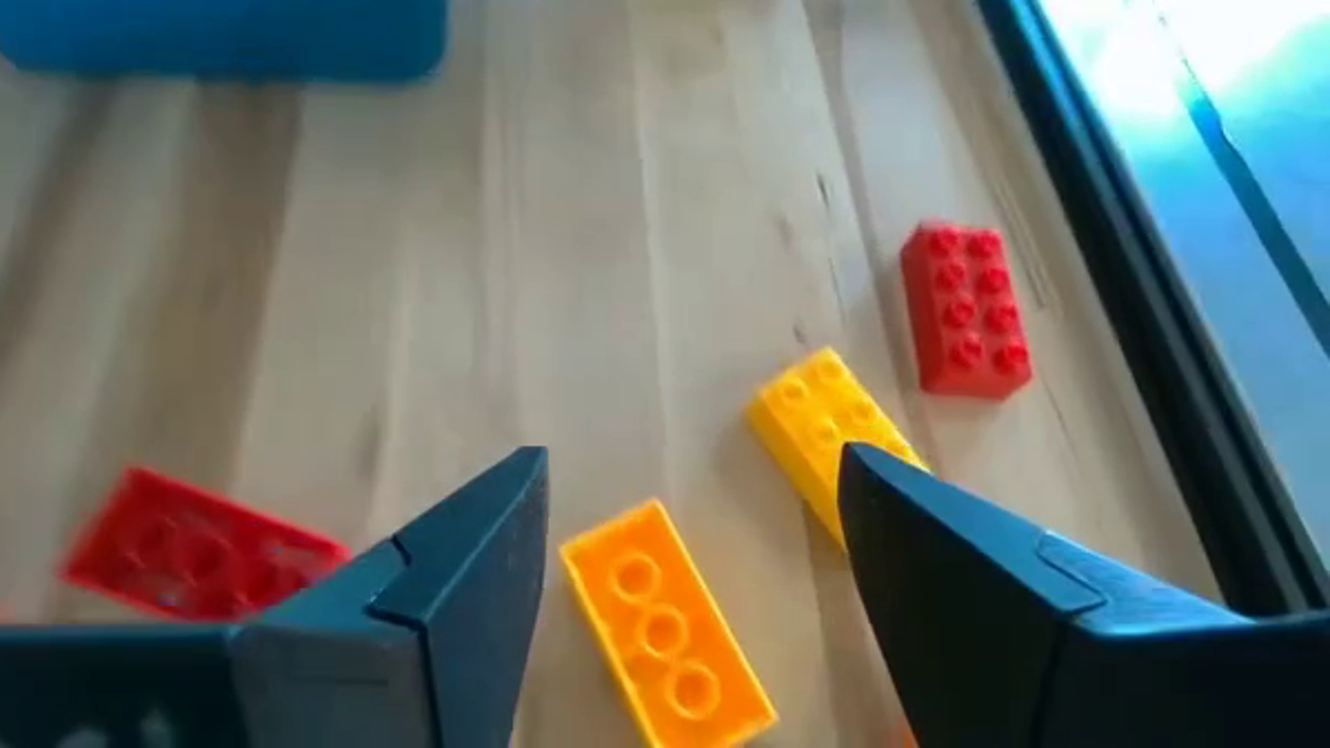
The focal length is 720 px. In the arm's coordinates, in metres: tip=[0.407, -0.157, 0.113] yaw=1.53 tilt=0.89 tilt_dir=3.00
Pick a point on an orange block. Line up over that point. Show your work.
Orange block: at (662, 620)
Spot straight below the gripper: (627, 603)
Error right in the image ≈ 0.010 m
Error up in the image ≈ -0.004 m
Image right, in the arm's axes = (cos(yaw), sin(yaw)) = (cos(1.53), sin(1.53)) = (0.041, 0.999)
Image up, in the arm's axes = (-sin(yaw), cos(yaw)) = (-0.999, 0.041)
Move = error right × image right + error up × image up = 0.010 × (0.041, 0.999) + (-0.004) × (-0.999, 0.041) = (0.004, 0.010) m
Target = tip + move = (0.407, -0.157) + (0.004, 0.010) = (0.411, -0.147) m
Length of the move = √(0.004² + 0.010²) = 0.011 m
Already lined up (within 0.02 m)? 0.011 < 0.02, so yes
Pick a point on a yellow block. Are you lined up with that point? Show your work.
Yellow block: at (824, 436)
Spot straight below the gripper: (627, 603)
Error right in the image ≈ 0.062 m
Error up in the image ≈ 0.053 m
Image right, in the arm's axes = (cos(yaw), sin(yaw)) = (cos(1.53), sin(1.53)) = (0.041, 0.999)
Image up, in the arm's axes = (-sin(yaw), cos(yaw)) = (-0.999, 0.041)
Move = error right × image right + error up × image up = 0.062 × (0.041, 0.999) + 0.053 × (-0.999, 0.041) = (-0.050, 0.064) m
Target = tip + move = (0.407, -0.157) + (-0.050, 0.064) = (0.357, -0.093) m
Length of the move = √((-0.050)² + 0.064²) = 0.081 m
Lined up (within 0.02 m)? 0.081 ≥ 0.02, so no
